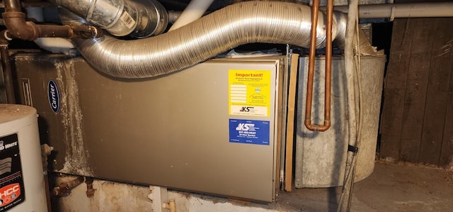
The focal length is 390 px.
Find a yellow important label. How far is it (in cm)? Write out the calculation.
Position in the image: (249, 92)
Endpoints: (243, 70), (255, 115)
Apparent size = sqrt((255 - 243)^2 + (115 - 70)^2) = 47 px
Physical size: about 14.0 cm
Depth = focal length * physical size / apparent size = 390 * 14.0 / 47 = 116.2 cm
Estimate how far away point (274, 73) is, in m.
1.146
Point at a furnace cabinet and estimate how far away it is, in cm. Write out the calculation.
Position in the image: (164, 123)
Endpoints: (22, 102), (283, 136)
Apparent size = sqrt((283 - 22)^2 + (136 - 102)^2) = 263 px
Physical size: about 87.3 cm
Depth = focal length * physical size / apparent size = 390 * 87.3 / 263 = 129.5 cm
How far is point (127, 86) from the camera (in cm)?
128.9
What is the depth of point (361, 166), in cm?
150.3
